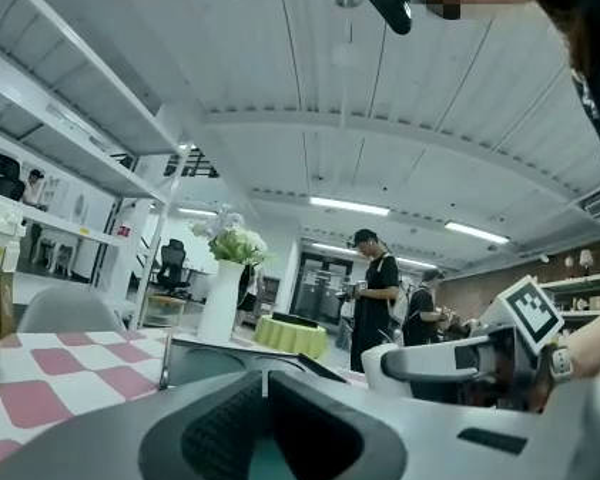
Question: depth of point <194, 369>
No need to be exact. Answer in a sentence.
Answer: The distance between the lens and point <194, 369> is 20 cm.

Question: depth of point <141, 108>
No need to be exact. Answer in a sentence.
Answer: The distance between the lens and point <141, 108> is 105 cm.

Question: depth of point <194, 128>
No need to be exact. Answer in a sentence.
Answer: The distance between the lens and point <194, 128> is 233 cm.

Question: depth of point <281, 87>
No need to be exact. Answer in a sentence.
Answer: The distance between the lens and point <281, 87> is 198 cm.

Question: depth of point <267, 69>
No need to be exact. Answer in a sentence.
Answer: The distance between the lens and point <267, 69> is 178 cm.

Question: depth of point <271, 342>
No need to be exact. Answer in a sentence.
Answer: The distance between the lens and point <271, 342> is 156 cm.

